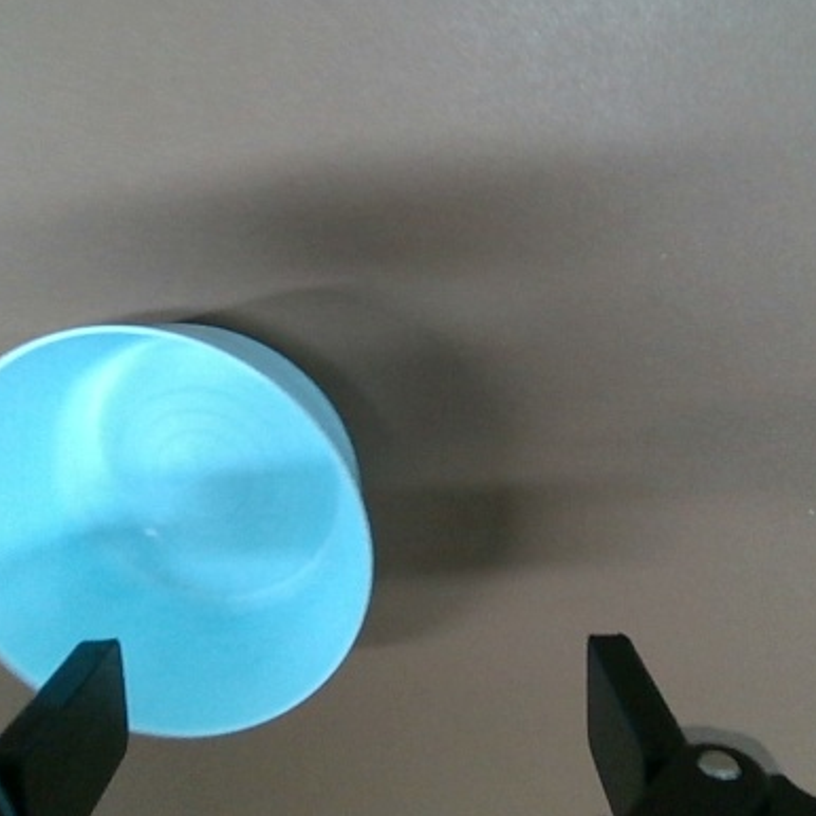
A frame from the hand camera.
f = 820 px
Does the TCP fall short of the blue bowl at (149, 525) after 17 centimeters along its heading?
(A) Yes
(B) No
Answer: (B) No
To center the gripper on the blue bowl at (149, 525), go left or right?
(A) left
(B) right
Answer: (A) left
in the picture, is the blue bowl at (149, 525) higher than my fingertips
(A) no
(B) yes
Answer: (B) yes
